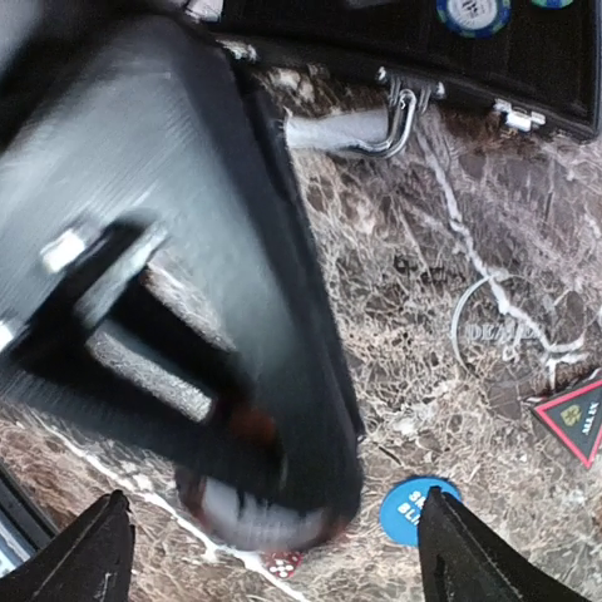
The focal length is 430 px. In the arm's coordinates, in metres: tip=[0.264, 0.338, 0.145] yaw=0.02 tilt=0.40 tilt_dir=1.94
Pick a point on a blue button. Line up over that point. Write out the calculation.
Blue button: at (401, 508)
Where the gripper would land: (275, 520)
Gap right in the picture: about 0.053 m
Gap up in the picture: about -0.076 m (measured in the arm's xy plane; from this camera angle, the point appears above the landing spot)
Picture right, in the arm's axes = (cos(yaw), sin(yaw)) = (cos(0.02), sin(0.02)) = (1.000, 0.020)
Picture up, in the arm's axes = (-sin(yaw), cos(yaw)) = (-0.020, 1.000)
Move = gap right * picture right + gap up * picture up = 0.053 * (1.000, 0.020) + (-0.076) * (-0.020, 1.000) = (0.055, -0.075) m
Target = tip + move = (0.264, 0.338) + (0.055, -0.075) = (0.319, 0.263) m
Distance to move = sqrt(0.055^2 + (-0.075)^2) = 0.093 m
Lined up before moving (within 0.02 m)? 0.093 >= 0.02, so no
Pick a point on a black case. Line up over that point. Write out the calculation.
Black case: at (538, 65)
Where the gripper would land: (275, 520)
Gap right in the picture: about 0.129 m
Gap up in the picture: about 0.174 m
Picture right, in the arm's axes = (cos(yaw), sin(yaw)) = (cos(0.02), sin(0.02)) = (1.000, 0.020)
Picture up, in the arm's axes = (-sin(yaw), cos(yaw)) = (-0.020, 1.000)
Move = gap right * picture right + gap up * picture up = 0.129 * (1.000, 0.020) + 0.174 * (-0.020, 1.000) = (0.126, 0.177) m
Target = tip + move = (0.264, 0.338) + (0.126, 0.177) = (0.390, 0.515) m
Distance to move = sqrt(0.126^2 + 0.177^2) = 0.217 m
Lined up before moving (within 0.02 m)? 0.217 >= 0.02, so no
